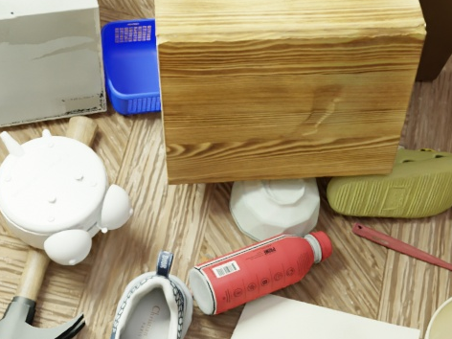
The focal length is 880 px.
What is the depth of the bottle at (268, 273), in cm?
104.7
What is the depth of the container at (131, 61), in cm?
112.4
